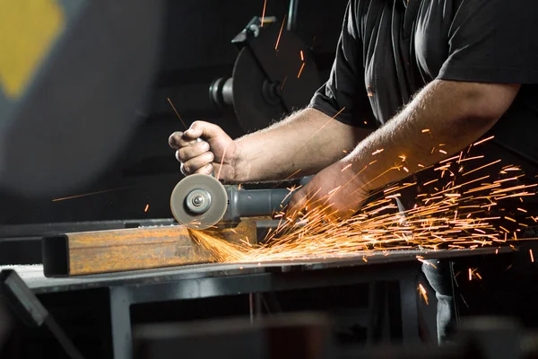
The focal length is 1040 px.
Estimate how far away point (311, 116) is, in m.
2.918
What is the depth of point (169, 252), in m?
2.184
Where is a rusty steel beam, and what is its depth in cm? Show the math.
Location: (132, 249)
Endpoints: (44, 258), (255, 237)
Span in pixels = sqrt((255 - 44)^2 + (258 - 237)^2) = 212 px
True span ≈ 43.1 cm
Distance = focal length * true span / span in pixels = 1040 * 43.1 / 212 = 211.4 cm
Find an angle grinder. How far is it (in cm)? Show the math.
Location: (221, 202)
Endpoints: (170, 202), (289, 201)
Span in pixels = sqrt((289 - 170)^2 + (202 - 201)^2) = 119 px
True span ≈ 26.1 cm
Distance = focal length * true span / span in pixels = 1040 * 26.1 / 119 = 228.1 cm
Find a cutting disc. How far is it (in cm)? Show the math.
Location: (195, 188)
Endpoints: (171, 209), (226, 194)
Span in pixels = sqrt((226 - 171)^2 + (209 - 194)^2) = 57 px
True span ≈ 12.5 cm
Distance = focal length * true span / span in pixels = 1040 * 12.5 / 57 = 228.1 cm
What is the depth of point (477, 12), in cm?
224.8
